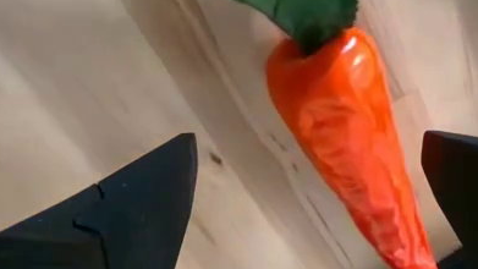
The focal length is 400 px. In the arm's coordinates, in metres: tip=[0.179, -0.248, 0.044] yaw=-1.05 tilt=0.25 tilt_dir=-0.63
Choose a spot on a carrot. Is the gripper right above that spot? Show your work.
Carrot: pixel (347, 124)
Where the gripper would land: (289, 117)
Gap right in the image: about 0.019 m
Gap up in the image: about -0.002 m
Image right, in the arm's axes = (cos(yaw), sin(yaw)) = (cos(-1.05), sin(-1.05)) = (0.498, -0.867)
Image up, in the arm's axes = (-sin(yaw), cos(yaw)) = (0.867, 0.498)
Move = gap right * image right + gap up * image up = 0.019 * (0.498, -0.867) + (-0.002) * (0.867, 0.498) = (0.008, -0.017) m
Goal = tip + move = (0.179, -0.248) + (0.008, -0.017) = (0.187, -0.265) m
Length of the move = sqrt(0.008^2 + (-0.017)^2) = 0.019 m
Lined up (within 0.02 m)? 0.019 < 0.02, so yes
